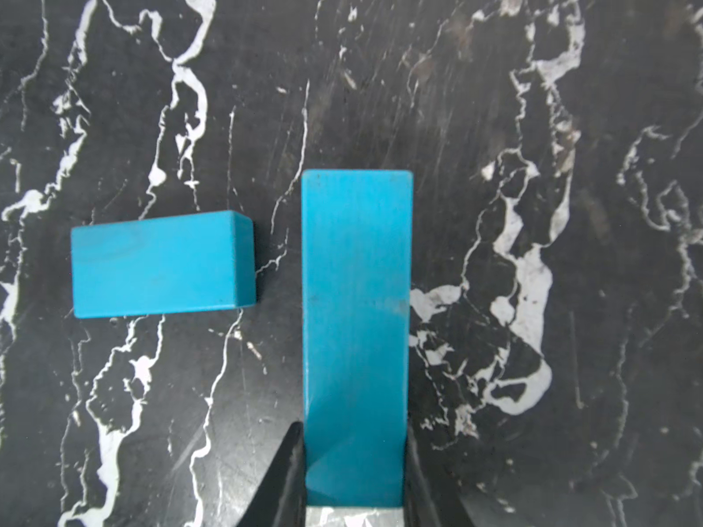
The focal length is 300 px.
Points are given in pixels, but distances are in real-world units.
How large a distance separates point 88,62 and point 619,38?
0.633 feet

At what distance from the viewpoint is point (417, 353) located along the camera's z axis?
0.097 m

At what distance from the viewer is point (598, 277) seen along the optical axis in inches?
3.59

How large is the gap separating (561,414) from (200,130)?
0.502ft

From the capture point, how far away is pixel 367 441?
0.076 metres

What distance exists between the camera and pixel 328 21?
108 mm

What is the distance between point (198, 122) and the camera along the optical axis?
0.113m

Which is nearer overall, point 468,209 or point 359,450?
point 359,450

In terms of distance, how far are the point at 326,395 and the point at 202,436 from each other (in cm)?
6.1

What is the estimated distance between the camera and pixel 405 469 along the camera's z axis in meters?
0.083

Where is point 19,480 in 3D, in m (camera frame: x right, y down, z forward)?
(-0.127, 0.078, 0.116)

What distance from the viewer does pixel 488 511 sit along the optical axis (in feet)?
0.301

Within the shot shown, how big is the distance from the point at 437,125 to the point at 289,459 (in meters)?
0.103

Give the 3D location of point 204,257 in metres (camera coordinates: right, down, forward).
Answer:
(-0.045, -0.001, 0.092)

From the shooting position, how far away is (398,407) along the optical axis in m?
0.075

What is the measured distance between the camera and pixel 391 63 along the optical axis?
0.341ft

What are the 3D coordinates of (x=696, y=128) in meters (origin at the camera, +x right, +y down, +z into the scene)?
(0.107, -0.039, 0.090)

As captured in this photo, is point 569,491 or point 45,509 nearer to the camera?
point 569,491

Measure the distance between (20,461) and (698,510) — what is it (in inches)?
9.14

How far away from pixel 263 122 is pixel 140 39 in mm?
61

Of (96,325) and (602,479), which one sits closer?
(602,479)
